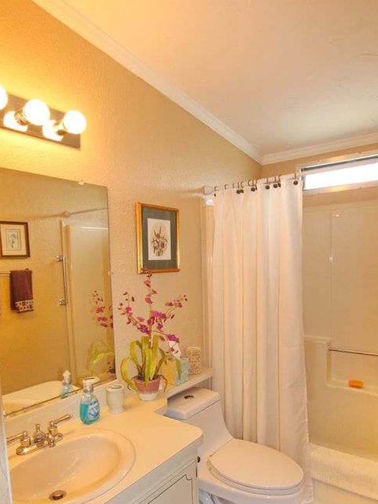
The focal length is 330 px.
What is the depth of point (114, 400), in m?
1.475
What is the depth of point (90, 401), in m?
1.378
